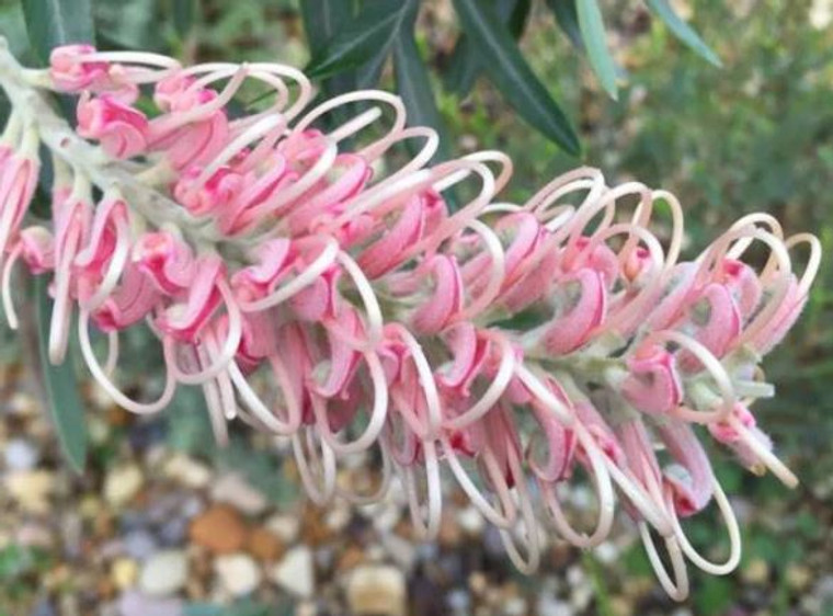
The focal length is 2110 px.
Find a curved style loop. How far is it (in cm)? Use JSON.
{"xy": [526, 527], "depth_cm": 36.4}
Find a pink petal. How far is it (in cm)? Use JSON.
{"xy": [692, 466], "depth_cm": 35.6}
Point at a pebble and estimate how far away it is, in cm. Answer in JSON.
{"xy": [219, 529], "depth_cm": 78.8}
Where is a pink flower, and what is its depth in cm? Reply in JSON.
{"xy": [652, 380], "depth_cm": 34.3}
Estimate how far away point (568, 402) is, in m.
0.344
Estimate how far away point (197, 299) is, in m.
0.339
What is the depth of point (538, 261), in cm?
34.9
